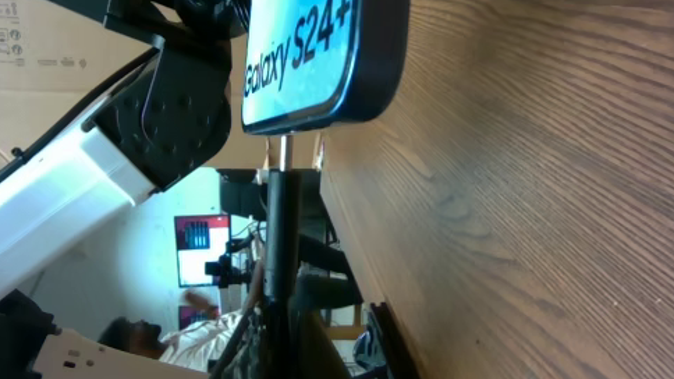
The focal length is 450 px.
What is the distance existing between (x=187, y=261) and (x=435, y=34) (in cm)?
384.4

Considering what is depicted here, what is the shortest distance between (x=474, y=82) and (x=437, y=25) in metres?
0.082

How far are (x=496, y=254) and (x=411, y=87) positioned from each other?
7.84 inches

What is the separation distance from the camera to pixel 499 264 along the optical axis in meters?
0.336

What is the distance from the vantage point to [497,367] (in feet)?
1.127

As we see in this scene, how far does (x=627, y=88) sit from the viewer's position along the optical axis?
0.739 feet

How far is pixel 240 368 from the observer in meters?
0.067

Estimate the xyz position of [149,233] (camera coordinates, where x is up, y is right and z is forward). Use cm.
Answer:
(-40.3, -171.3, 400.0)

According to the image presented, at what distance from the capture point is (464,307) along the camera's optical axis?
385 millimetres

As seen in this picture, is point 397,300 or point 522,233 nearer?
point 522,233

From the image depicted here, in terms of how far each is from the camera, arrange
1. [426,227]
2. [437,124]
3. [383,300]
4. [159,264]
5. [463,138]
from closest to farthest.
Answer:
[463,138]
[437,124]
[426,227]
[383,300]
[159,264]

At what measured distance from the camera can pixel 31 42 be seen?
2.402 ft

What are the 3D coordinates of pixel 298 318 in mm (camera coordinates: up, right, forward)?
(-24, -7, 85)

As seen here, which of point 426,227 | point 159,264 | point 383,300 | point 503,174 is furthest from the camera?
point 159,264

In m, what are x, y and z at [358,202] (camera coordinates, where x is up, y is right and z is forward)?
(-0.018, 0.029, 0.660)

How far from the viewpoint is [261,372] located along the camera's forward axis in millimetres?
67

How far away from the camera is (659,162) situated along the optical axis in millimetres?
213

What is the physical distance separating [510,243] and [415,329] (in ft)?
0.662

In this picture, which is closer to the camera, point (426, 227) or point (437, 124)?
point (437, 124)

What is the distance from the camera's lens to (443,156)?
0.406m

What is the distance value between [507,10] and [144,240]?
4.196 meters

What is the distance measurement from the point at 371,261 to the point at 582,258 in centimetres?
37.8

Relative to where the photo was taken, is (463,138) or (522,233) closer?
(522,233)
